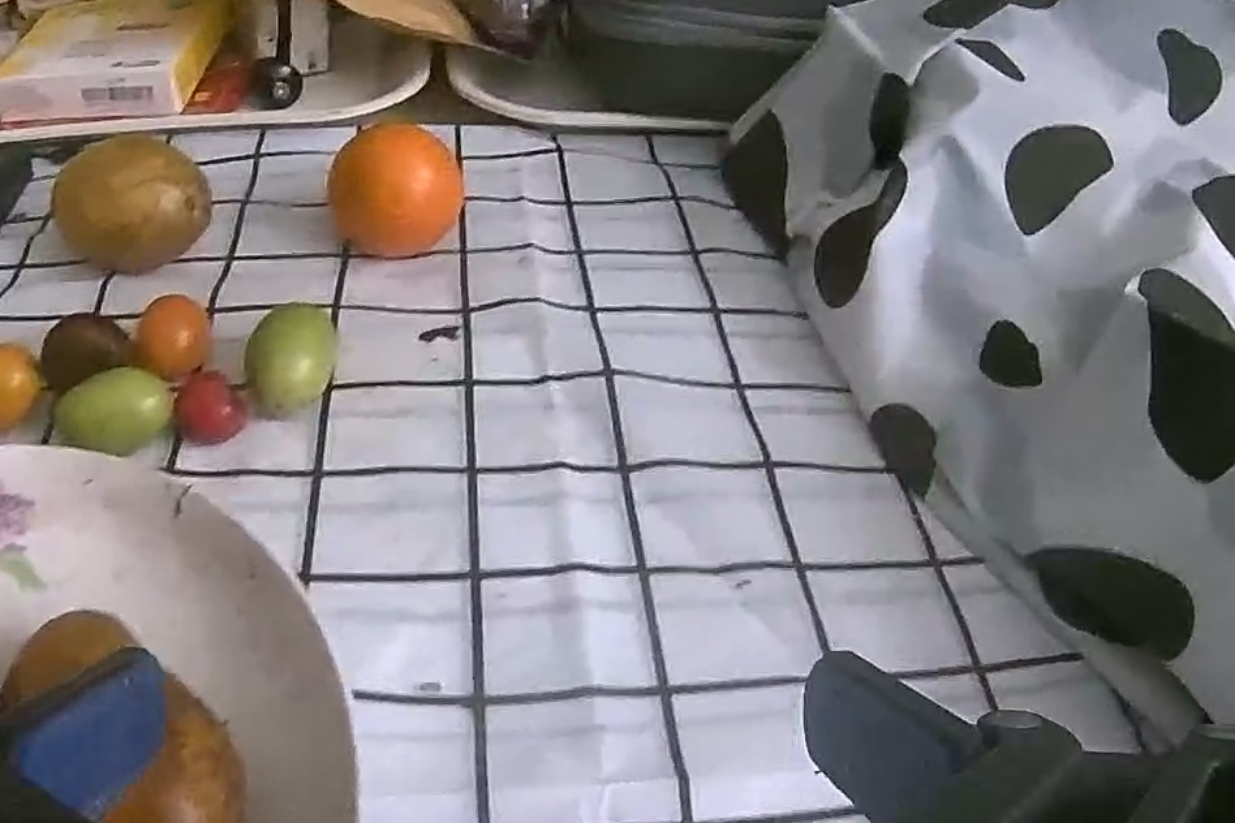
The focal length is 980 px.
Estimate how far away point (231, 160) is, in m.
0.434
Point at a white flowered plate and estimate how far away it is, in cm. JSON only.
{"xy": [33, 535], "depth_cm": 25.0}
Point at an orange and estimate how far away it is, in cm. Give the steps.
Position in the image: (395, 188)
Opposite edges: (327, 190), (464, 190)
Span in pixels = 464 - 327 = 137 px
Real span ≈ 5.2 cm
Depth = focal length × real span / span in pixels = 980 × 5.2 / 137 = 37.2 cm
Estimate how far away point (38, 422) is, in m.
0.303
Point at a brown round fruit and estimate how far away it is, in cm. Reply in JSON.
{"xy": [84, 347], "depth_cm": 29.5}
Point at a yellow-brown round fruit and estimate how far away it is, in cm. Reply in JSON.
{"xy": [127, 199], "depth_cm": 33.8}
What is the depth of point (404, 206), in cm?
35.4
